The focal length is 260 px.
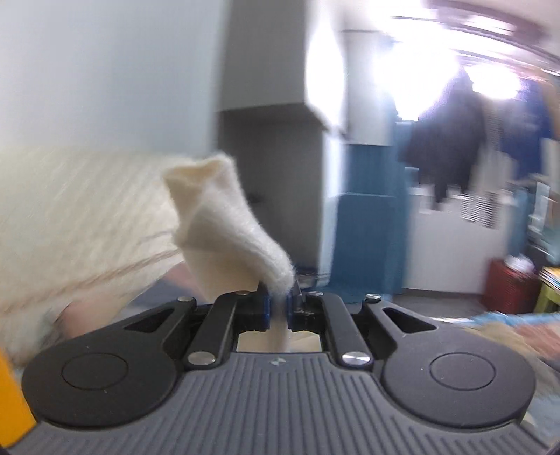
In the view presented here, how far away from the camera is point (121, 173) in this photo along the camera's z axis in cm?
72.5

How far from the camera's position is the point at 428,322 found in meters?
0.072

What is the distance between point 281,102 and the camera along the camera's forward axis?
1064mm

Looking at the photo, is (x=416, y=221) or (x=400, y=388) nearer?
(x=400, y=388)

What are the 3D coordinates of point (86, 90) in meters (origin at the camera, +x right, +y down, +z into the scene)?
(-0.633, -0.421, 0.604)

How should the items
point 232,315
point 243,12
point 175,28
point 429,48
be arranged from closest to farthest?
point 232,315 < point 175,28 < point 243,12 < point 429,48

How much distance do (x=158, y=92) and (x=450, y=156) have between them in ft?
4.529

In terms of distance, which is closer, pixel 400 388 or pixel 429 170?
pixel 400 388

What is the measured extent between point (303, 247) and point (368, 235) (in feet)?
1.217

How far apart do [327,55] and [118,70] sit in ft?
3.727

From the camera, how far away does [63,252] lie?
526 mm

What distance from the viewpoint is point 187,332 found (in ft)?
0.263

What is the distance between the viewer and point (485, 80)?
4.546 feet

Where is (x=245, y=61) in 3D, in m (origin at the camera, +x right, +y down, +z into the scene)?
(-0.168, -0.754, 1.088)

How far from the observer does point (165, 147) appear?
98.9 cm

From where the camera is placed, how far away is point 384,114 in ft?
6.237

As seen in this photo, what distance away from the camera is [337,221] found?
1.443 m

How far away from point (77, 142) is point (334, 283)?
1.378m

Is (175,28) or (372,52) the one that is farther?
(372,52)

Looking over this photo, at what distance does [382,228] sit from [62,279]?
1409 millimetres

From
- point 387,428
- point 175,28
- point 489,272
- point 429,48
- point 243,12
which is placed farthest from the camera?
point 489,272

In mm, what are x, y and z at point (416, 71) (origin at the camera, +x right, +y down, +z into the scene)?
(1082, -1188, 1661)

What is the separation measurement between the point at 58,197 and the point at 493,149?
2.119 m
